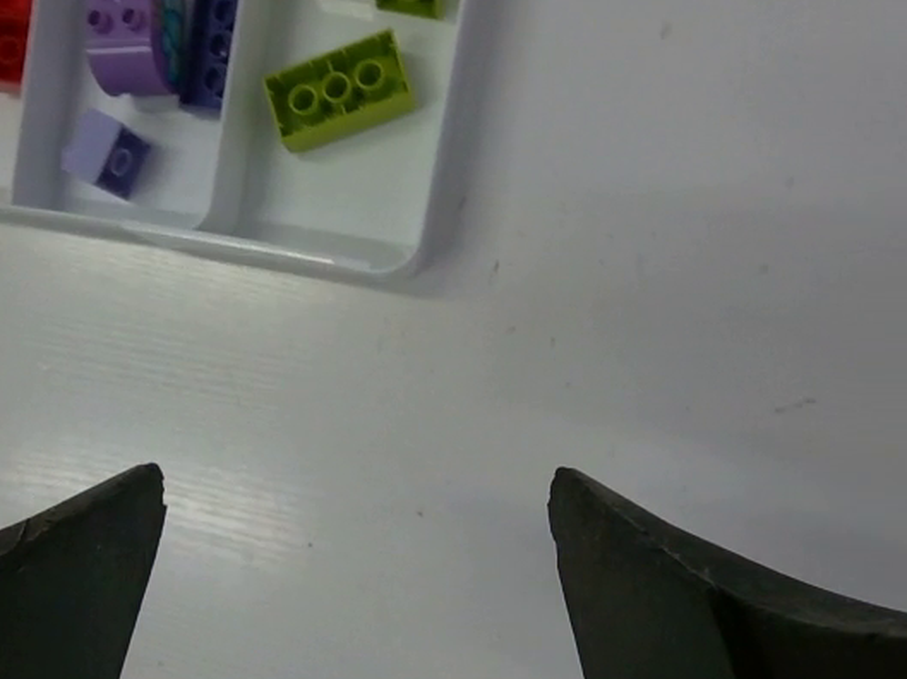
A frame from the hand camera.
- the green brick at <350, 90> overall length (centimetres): 6.3
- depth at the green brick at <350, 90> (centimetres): 30.2
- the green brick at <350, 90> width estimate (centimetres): 3.6
